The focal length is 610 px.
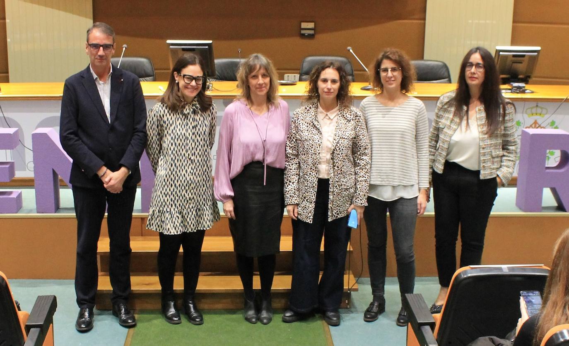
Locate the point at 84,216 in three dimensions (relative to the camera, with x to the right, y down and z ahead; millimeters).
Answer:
(-1030, 225, 3127)

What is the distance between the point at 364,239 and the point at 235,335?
1.17 meters

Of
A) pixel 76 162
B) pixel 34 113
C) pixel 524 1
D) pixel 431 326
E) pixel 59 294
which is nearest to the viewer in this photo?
pixel 431 326

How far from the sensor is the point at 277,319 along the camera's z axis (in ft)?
11.2

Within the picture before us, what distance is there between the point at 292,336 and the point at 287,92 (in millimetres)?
2086

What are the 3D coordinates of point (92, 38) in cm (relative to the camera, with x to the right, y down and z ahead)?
(-93, -65, 294)

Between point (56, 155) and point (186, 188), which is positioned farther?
point (56, 155)

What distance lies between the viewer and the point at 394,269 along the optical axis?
4035 mm

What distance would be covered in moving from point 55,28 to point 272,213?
4.89 meters

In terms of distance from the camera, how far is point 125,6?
6980 mm

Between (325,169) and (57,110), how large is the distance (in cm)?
235

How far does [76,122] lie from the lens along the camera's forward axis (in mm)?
3041

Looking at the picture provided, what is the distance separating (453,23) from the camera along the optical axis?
23.4 feet

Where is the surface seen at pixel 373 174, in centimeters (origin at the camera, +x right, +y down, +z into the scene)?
(47, 1, 320)

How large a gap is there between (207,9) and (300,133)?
4.40 meters

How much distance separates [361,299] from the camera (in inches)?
147

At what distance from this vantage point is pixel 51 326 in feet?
8.13

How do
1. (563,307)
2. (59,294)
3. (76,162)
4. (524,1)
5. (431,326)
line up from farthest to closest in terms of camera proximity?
(524,1) > (59,294) > (76,162) > (431,326) > (563,307)

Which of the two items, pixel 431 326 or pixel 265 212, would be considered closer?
pixel 431 326

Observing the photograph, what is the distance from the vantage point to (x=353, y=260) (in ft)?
13.1

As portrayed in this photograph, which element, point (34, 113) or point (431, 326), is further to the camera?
point (34, 113)

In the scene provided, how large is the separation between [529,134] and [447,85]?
1337 millimetres

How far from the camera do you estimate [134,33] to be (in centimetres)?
707
